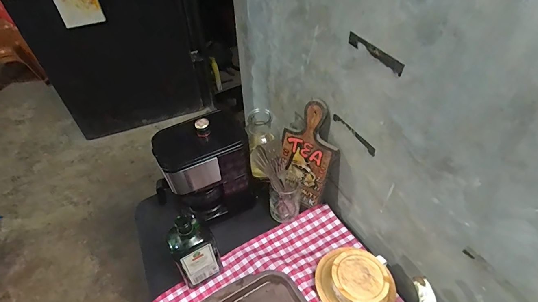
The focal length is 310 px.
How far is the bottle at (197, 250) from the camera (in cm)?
66.1
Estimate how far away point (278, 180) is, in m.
0.72
